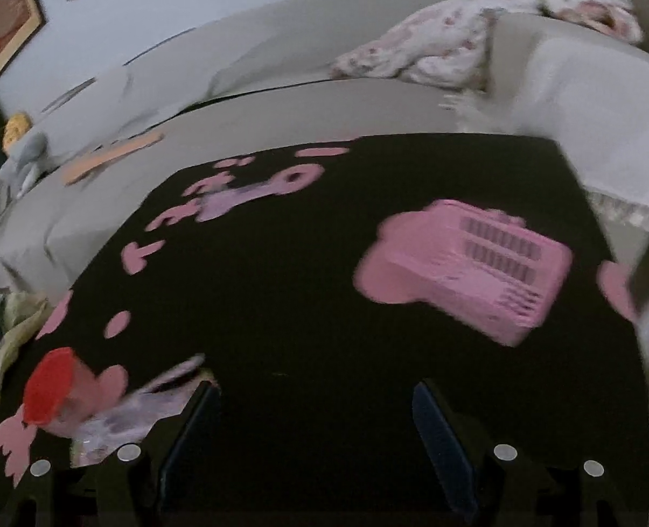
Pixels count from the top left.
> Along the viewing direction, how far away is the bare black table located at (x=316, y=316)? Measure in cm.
19.4
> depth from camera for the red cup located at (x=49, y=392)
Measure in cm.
16.4
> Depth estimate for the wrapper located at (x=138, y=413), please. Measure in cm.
15.8
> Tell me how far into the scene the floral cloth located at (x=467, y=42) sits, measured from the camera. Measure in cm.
50.9
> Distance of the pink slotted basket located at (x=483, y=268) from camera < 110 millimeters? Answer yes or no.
No.
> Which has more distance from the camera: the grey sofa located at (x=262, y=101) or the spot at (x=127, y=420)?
grey sofa located at (x=262, y=101)
